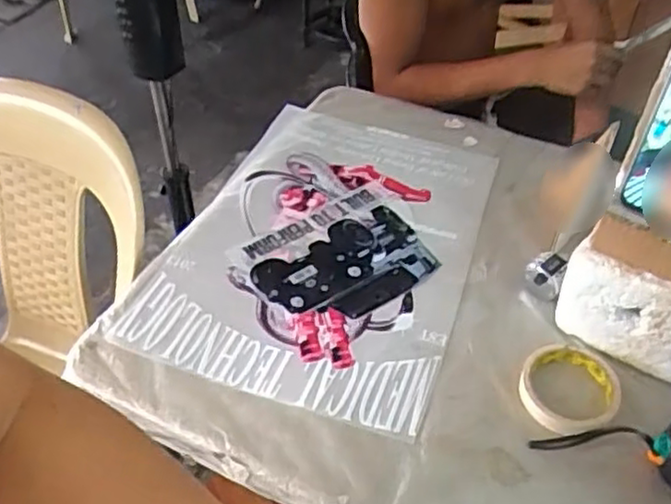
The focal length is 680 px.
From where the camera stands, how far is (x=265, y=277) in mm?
774

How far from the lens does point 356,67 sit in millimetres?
1136

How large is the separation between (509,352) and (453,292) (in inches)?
3.82

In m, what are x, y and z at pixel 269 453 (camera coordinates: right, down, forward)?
(-0.059, 0.180, 0.611)

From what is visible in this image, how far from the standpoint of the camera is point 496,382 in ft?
2.203

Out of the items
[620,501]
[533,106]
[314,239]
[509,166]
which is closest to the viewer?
[620,501]

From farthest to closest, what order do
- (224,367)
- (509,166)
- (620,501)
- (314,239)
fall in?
(509,166), (314,239), (224,367), (620,501)

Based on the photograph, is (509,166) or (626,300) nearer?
(626,300)

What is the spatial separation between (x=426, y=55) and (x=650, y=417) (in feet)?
2.607

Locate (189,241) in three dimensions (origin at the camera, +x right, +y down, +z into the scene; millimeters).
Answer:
(-172, -13, 809)

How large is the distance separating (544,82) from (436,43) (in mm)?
235

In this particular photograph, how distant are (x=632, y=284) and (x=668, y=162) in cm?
11.8

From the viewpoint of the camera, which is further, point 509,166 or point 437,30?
point 437,30

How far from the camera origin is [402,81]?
1.099m

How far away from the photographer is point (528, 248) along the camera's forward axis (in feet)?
2.522

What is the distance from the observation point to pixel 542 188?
83.7 cm

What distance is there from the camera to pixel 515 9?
2.160 m

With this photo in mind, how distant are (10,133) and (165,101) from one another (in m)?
0.268

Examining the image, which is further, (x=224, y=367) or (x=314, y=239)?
(x=314, y=239)

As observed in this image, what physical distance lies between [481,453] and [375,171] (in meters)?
0.424

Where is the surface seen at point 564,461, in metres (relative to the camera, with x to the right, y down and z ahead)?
(0.208, 0.189, 0.612)

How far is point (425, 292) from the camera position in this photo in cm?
75.6

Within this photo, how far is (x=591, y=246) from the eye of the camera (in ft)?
2.075
